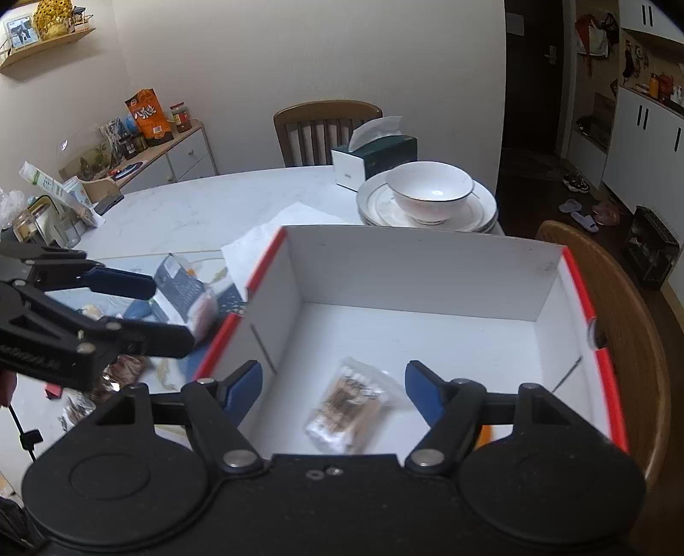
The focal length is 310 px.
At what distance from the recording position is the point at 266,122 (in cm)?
119.1

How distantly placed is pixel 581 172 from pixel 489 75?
1844 mm

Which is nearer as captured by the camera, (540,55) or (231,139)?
(231,139)

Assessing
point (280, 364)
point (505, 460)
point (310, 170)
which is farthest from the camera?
point (310, 170)

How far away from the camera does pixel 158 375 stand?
324 millimetres

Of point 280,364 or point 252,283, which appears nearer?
point 252,283

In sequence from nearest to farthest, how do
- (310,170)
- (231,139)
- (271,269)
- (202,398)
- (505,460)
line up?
(505,460), (202,398), (271,269), (310,170), (231,139)

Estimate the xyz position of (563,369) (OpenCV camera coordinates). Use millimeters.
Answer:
(197, 67, 217)

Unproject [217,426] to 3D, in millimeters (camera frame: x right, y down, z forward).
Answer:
(-28, 31, 67)

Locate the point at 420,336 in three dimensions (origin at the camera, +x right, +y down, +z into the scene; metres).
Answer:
(0.088, 0.046, 0.321)

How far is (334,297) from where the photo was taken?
0.36m

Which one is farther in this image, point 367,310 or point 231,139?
point 231,139

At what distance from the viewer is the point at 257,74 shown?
3.394 feet

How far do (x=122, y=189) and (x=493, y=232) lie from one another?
102.3 cm

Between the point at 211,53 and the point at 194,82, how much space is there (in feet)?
0.52

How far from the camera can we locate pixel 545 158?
2258mm

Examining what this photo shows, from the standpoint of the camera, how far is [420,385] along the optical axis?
115 millimetres

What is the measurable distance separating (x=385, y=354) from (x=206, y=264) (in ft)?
1.01

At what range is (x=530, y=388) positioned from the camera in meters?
0.08

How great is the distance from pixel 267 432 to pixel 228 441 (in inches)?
8.97

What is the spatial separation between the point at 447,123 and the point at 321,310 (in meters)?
1.10

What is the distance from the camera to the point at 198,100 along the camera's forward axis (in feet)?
3.69

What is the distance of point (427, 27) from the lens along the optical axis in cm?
81.7
